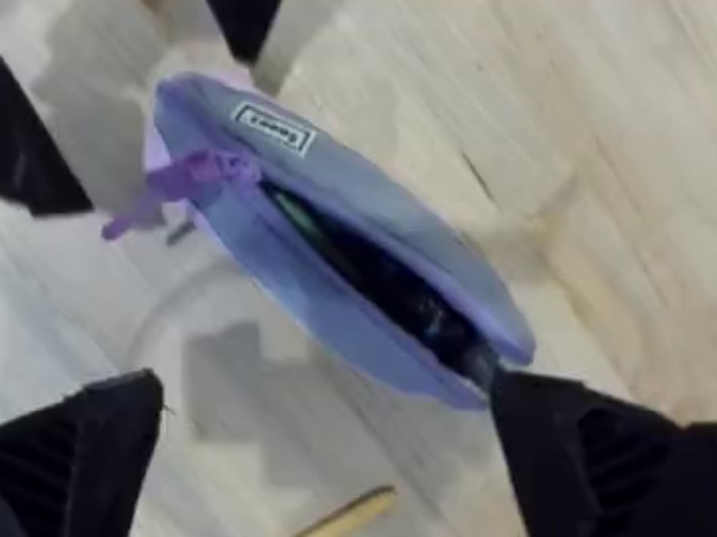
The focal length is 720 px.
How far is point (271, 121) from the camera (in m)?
0.340
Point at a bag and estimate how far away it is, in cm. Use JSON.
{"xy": [358, 259], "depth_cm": 31.2}
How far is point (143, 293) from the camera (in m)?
0.405
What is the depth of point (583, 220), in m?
0.409
